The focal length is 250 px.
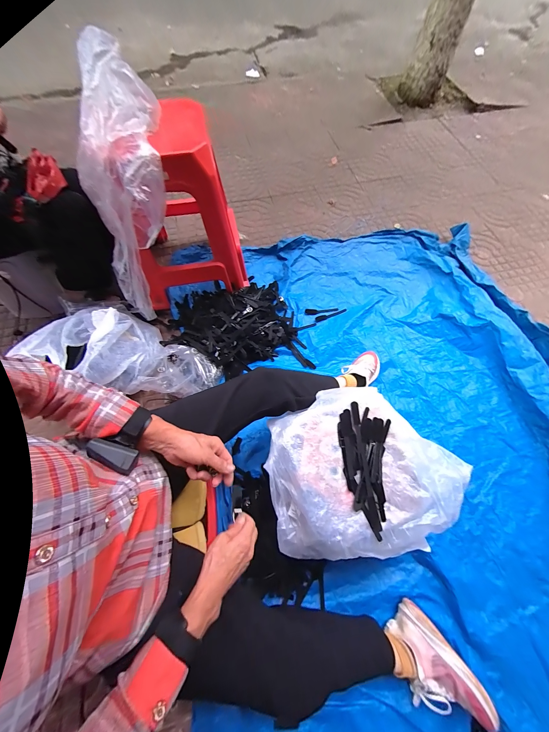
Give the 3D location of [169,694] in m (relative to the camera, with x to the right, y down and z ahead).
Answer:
(-0.116, 0.363, 0.277)

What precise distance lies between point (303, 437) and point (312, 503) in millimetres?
135

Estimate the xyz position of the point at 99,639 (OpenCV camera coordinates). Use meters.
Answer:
(-0.214, 0.335, 0.307)

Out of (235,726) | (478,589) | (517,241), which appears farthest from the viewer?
(517,241)

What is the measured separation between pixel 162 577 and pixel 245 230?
4.427 feet

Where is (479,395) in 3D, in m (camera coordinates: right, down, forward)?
(0.747, 0.108, 0.915)

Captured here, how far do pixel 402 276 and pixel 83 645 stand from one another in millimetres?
1389

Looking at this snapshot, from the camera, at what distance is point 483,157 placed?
158.4cm

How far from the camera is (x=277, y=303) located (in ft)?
3.35

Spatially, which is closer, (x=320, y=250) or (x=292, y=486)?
(x=292, y=486)

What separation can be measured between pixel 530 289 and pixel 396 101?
1860mm

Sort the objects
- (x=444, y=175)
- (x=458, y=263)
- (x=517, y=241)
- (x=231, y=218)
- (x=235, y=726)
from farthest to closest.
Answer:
(x=444, y=175), (x=517, y=241), (x=458, y=263), (x=231, y=218), (x=235, y=726)

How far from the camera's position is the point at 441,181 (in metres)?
1.51

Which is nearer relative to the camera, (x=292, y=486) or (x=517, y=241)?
(x=292, y=486)

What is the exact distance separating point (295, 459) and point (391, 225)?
133.3cm

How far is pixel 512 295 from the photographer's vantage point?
1.11 m

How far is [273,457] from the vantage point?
1.873 ft

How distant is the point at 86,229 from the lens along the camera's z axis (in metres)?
0.72

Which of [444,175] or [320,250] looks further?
[444,175]

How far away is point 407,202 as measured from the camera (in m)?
1.41

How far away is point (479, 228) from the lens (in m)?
1.30

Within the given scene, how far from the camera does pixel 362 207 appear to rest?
1.32 metres

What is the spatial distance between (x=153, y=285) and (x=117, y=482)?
2.486ft
